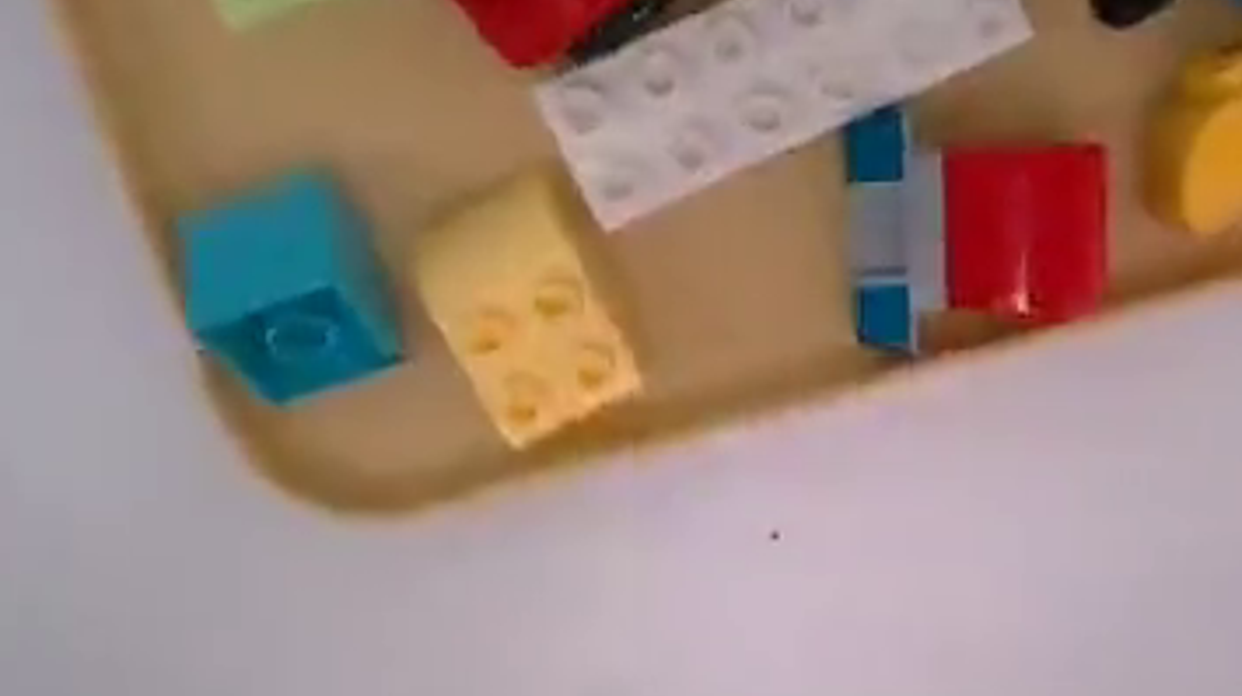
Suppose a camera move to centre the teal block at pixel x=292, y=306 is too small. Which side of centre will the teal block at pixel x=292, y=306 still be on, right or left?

left

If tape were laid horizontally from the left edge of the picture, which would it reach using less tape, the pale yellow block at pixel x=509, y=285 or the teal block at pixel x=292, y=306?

the teal block

